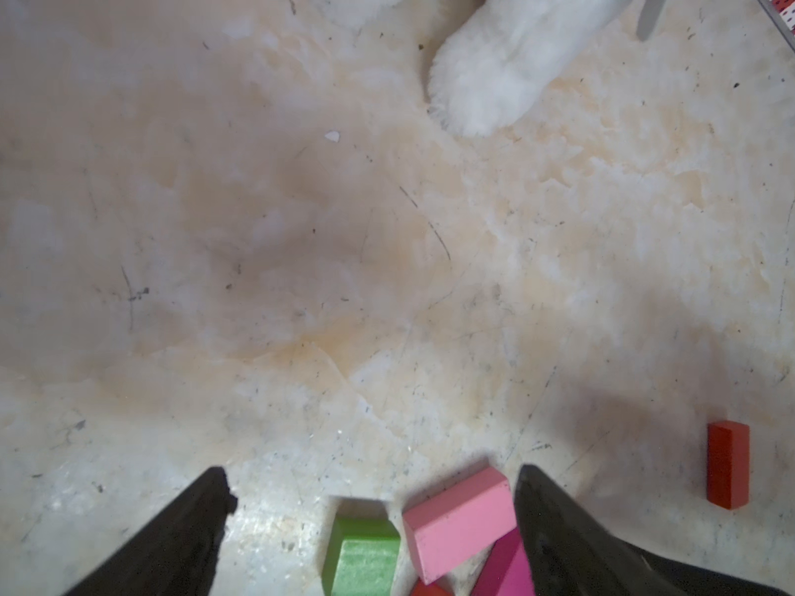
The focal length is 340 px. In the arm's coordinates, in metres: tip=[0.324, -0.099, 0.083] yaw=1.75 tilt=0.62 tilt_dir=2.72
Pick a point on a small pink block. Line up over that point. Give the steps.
Small pink block: at (455, 524)
Going straight down, the gripper lands at: (313, 411)
Offset right in the picture ≈ 0.071 m
Offset up in the picture ≈ -0.058 m
Picture right, in the arm's axes = (cos(yaw), sin(yaw)) = (cos(1.75), sin(1.75)) = (-0.178, 0.984)
Picture up, in the arm's axes = (-sin(yaw), cos(yaw)) = (-0.984, -0.178)
Move = offset right × picture right + offset up × picture up = 0.071 × (-0.178, 0.984) + (-0.058) × (-0.984, -0.178) = (0.044, 0.080) m
New position = tip + move = (0.324, -0.099) + (0.044, 0.080) = (0.368, -0.019) m
Length of the move = √(0.044² + 0.080²) = 0.091 m
Lined up before moving (within 0.02 m)? 0.091 ≥ 0.02, so no
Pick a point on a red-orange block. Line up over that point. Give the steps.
Red-orange block: at (727, 454)
Going straight down, the gripper lands at: (313, 411)
Offset right in the picture ≈ 0.331 m
Offset up in the picture ≈ -0.064 m
Picture right, in the arm's axes = (cos(yaw), sin(yaw)) = (cos(1.75), sin(1.75)) = (-0.178, 0.984)
Picture up, in the arm's axes = (-sin(yaw), cos(yaw)) = (-0.984, -0.178)
Move = offset right × picture right + offset up × picture up = 0.331 × (-0.178, 0.984) + (-0.064) × (-0.984, -0.178) = (0.004, 0.337) m
New position = tip + move = (0.324, -0.099) + (0.004, 0.337) = (0.328, 0.238) m
Length of the move = √(0.004² + 0.337²) = 0.337 m
Lined up before moving (within 0.02 m)? 0.337 ≥ 0.02, so no
